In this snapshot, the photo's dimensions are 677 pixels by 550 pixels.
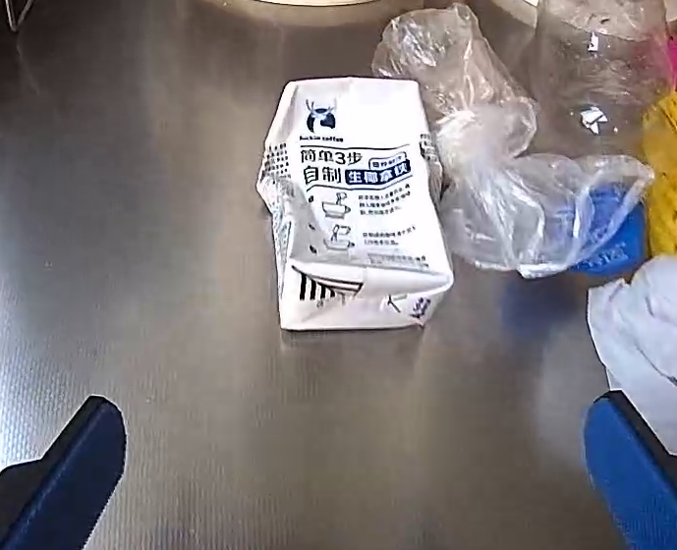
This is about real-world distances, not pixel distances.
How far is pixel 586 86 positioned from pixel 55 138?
20.2 centimetres

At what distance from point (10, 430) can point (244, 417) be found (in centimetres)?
7.5

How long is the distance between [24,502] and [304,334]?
12.1 centimetres

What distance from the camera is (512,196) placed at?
18.4 centimetres

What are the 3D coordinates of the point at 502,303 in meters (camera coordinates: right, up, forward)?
(0.056, -0.010, 0.203)

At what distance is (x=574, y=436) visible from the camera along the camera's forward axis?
0.182 metres

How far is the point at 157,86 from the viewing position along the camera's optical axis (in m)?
0.236

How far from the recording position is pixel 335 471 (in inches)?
6.72

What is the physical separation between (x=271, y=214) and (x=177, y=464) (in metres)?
0.091

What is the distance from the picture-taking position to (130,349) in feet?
0.595

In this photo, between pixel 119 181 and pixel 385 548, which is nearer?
pixel 385 548

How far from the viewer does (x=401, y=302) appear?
18.0 cm

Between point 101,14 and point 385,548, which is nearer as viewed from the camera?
point 385,548

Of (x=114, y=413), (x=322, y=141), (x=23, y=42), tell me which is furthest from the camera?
(x=23, y=42)

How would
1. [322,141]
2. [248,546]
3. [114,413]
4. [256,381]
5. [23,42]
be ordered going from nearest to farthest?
1. [114,413]
2. [248,546]
3. [256,381]
4. [322,141]
5. [23,42]

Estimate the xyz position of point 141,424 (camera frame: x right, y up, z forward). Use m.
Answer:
(-0.059, -0.045, 0.170)

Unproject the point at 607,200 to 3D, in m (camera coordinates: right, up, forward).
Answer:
(0.082, 0.022, 0.170)

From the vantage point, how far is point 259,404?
0.585 feet

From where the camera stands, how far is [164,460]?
16.7 centimetres

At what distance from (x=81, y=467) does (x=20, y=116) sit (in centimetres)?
18.4

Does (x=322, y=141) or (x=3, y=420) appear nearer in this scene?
(x=3, y=420)

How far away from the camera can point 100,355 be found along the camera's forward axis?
179 mm

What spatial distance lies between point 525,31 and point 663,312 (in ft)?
0.613
